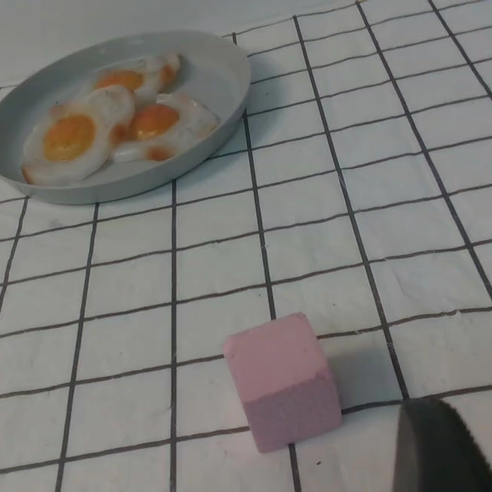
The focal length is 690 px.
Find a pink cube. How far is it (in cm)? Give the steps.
Pixel: (282, 383)
Opposite edges: (263, 324), (305, 439)
Size in the image = sqrt((305 - 263)**2 + (439 - 324)**2) = 122 px
Physical size ~ 4.8 cm
Depth = focal length * physical size / size in the image = 690 * 4.8 / 122 = 27.1 cm
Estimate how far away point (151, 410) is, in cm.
29.9
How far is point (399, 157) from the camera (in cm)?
38.4
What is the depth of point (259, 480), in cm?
26.4
